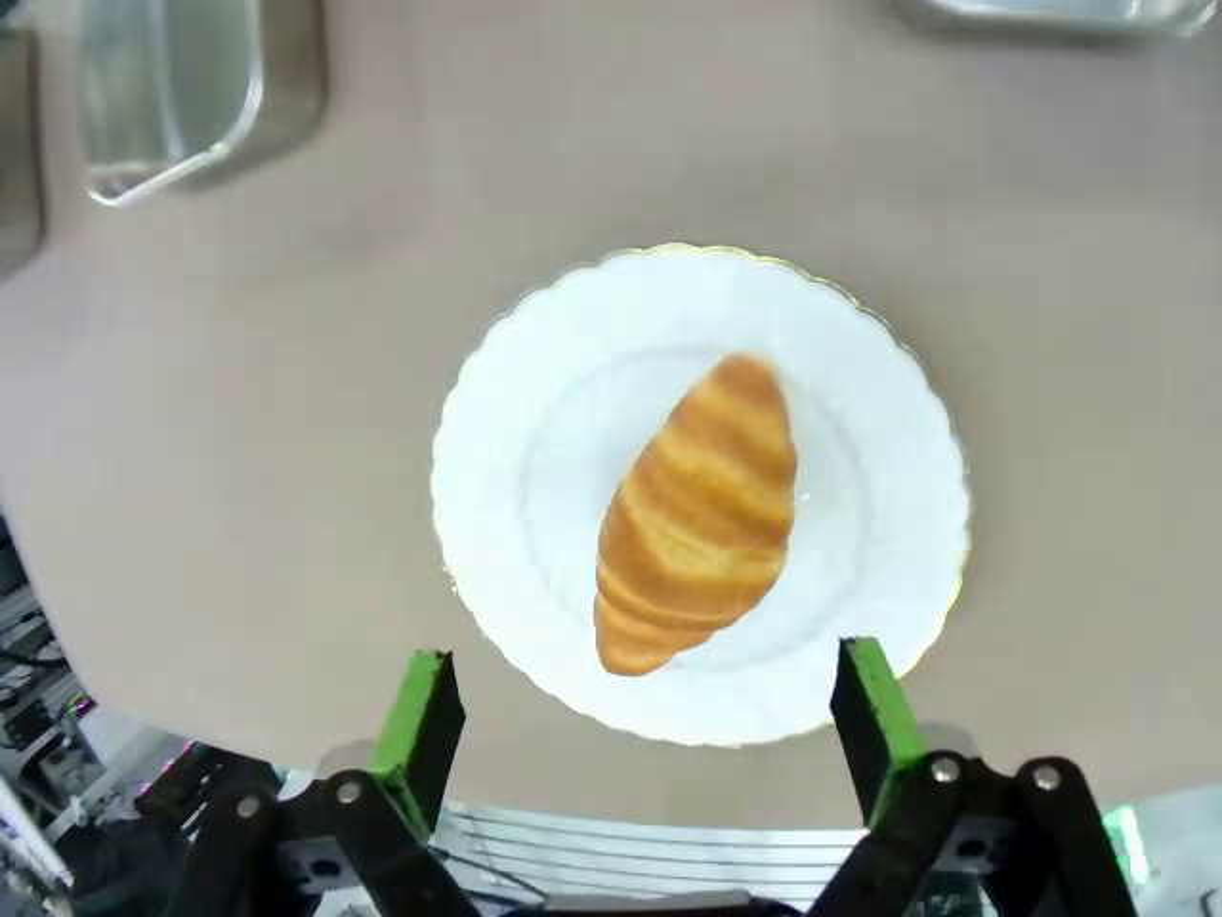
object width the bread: 6.8 cm
